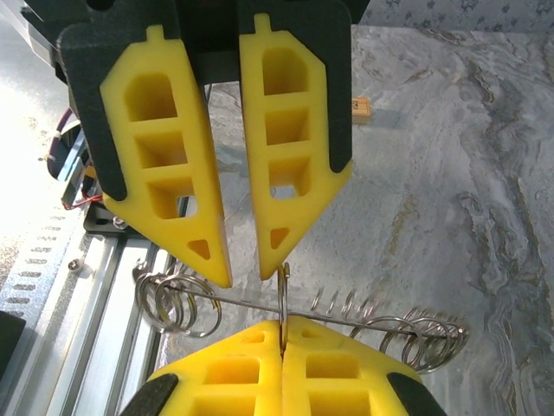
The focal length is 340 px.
Query: what is the distance from camera to point (41, 64) minus the distance to point (486, 159)
Answer in millimetres. Number only.
Result: 59
Query: what depth is point (67, 74) at
Answer in millimetres. Number only.
Result: 72
Query: How far does the camera sit from point (89, 366) in millimetres? Number only.
Result: 245
Query: Say whether point (513, 268) sits closer to the lens than point (251, 372) does.
Result: no
Query: Estimate how far point (251, 372) lies from point (486, 159) in the physical scene. Answer in millimetres. Number only.
Result: 382
